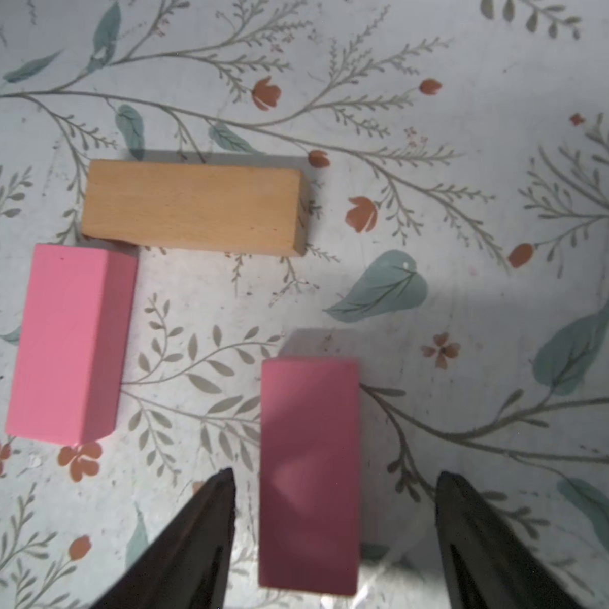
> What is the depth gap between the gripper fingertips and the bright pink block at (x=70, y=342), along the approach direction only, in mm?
30 mm
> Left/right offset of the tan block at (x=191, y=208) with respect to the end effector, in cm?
4.9 cm left
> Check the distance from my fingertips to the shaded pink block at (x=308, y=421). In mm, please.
21 mm
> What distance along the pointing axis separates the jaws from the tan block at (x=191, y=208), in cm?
4.8 cm
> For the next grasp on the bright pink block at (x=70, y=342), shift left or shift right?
left
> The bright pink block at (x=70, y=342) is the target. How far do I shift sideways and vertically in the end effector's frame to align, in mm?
88 mm left; 26 mm up
